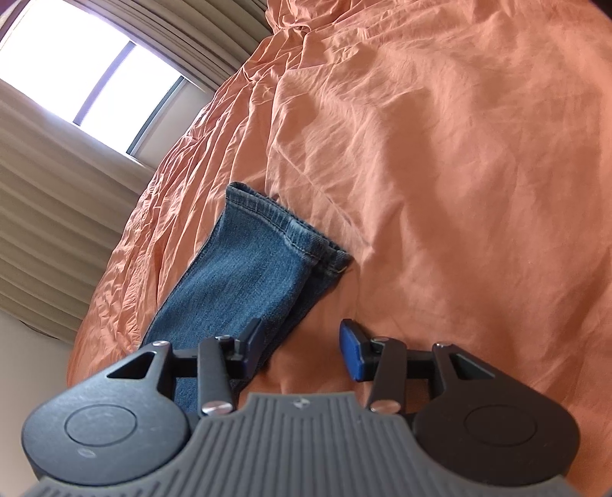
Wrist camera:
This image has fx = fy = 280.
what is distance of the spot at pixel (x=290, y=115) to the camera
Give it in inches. 11.3 in or so.
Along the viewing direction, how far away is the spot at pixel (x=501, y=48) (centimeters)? That's 13.5 cm.
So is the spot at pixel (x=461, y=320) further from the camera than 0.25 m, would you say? nope
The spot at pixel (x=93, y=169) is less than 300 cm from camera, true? yep
